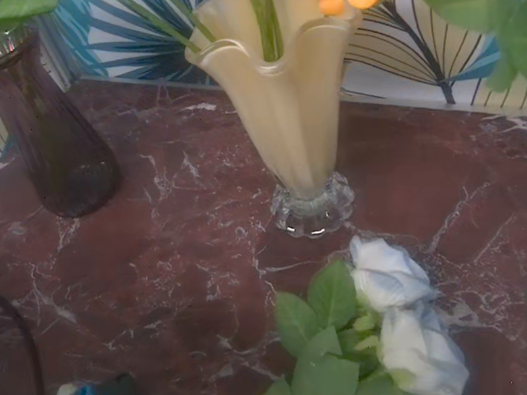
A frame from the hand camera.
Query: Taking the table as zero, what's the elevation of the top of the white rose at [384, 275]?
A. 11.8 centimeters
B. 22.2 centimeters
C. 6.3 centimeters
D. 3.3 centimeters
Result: C.
